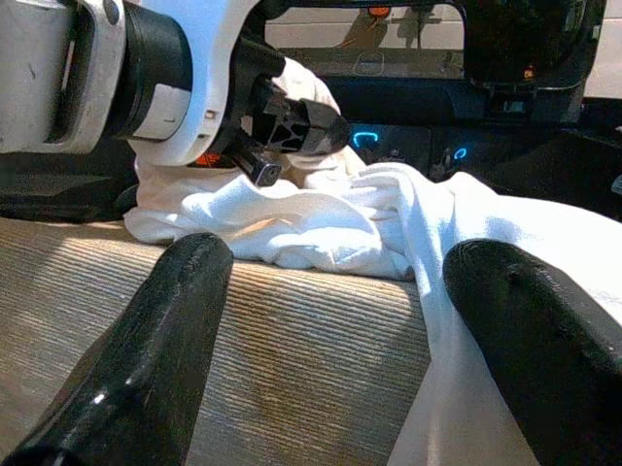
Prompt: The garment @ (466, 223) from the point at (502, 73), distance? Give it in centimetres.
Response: 38.1 centimeters

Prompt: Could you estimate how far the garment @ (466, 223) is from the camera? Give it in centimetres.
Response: 10.8 centimeters

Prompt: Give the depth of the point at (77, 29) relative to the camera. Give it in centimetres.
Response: 11.2 centimeters

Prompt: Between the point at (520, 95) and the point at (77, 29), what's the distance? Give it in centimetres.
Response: 44.9 centimeters

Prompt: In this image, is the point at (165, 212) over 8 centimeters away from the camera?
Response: yes

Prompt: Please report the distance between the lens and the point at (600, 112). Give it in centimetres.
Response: 41.1 centimeters

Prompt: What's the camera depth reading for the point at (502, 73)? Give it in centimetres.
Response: 41.3 centimeters

